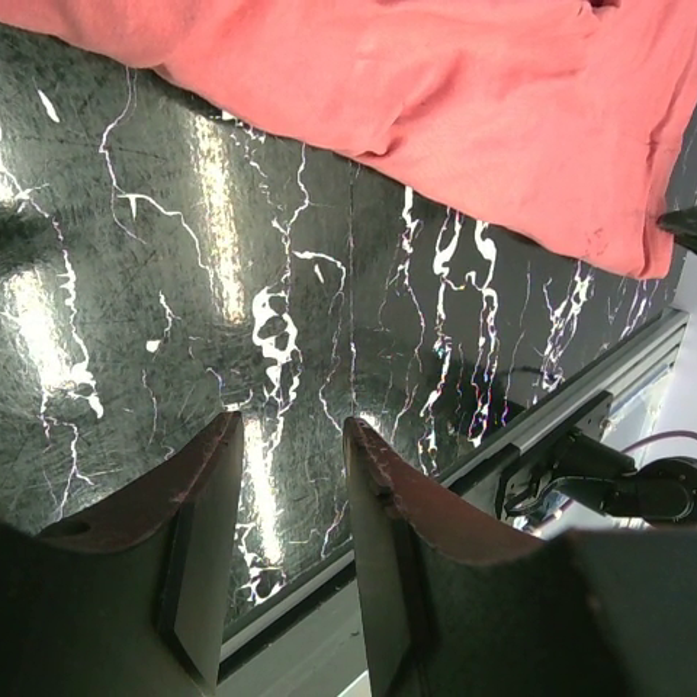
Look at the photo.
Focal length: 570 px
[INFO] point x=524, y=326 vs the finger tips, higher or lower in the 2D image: higher
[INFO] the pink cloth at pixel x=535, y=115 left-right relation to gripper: right
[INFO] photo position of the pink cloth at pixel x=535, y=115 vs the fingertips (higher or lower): higher
